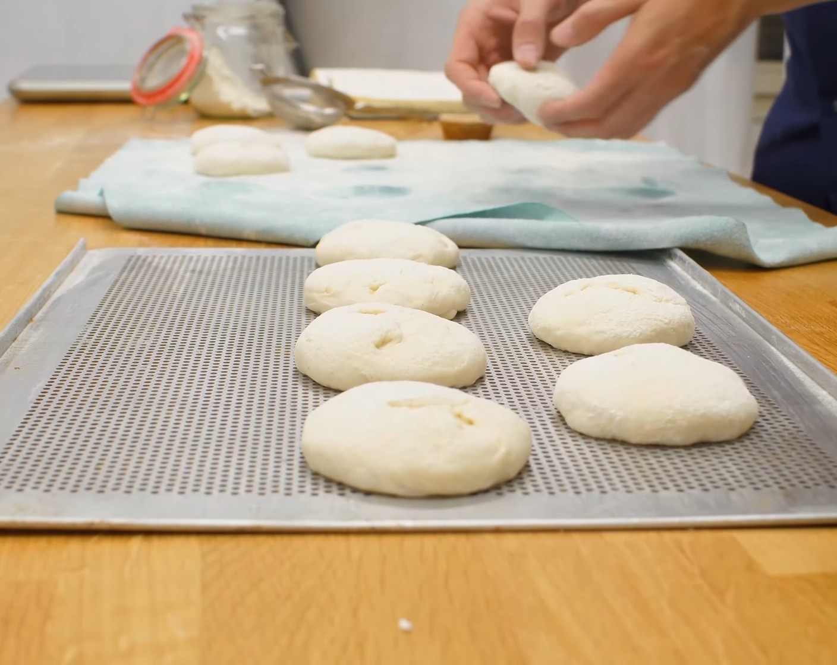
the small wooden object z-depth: 139.4 centimetres.
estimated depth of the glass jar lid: 152.8 centimetres.
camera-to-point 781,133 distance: 123.5 centimetres.
